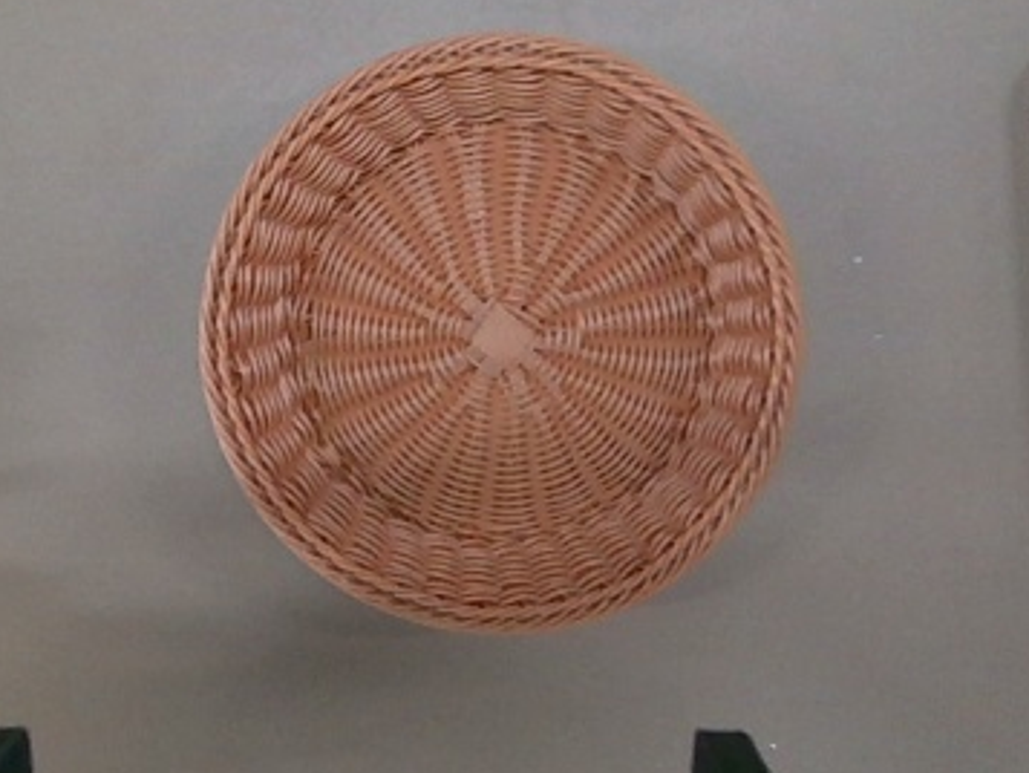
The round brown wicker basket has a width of 11.4 inches.
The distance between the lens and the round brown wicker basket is 22.9 inches.
